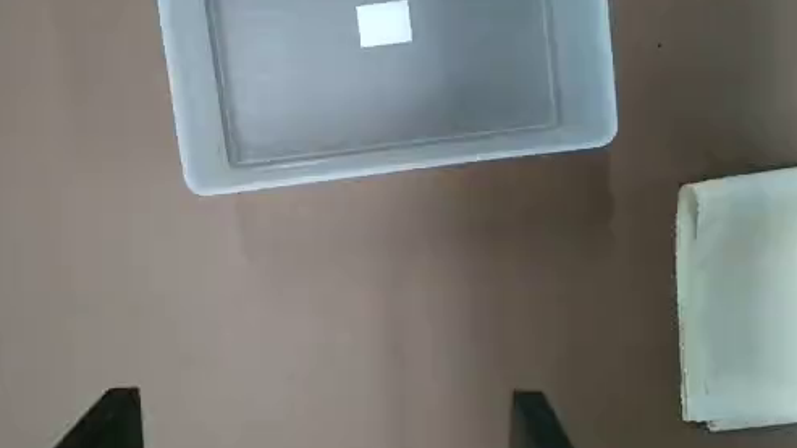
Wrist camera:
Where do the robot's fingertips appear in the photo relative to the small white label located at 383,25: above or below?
In the photo, the robot's fingertips are below the small white label located at 383,25.
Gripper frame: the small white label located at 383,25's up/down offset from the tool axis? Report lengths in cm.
Move 15.0 centimetres up.
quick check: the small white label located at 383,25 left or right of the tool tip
Going by the photo, right.
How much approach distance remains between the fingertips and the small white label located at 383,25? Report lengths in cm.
42.1 centimetres more.
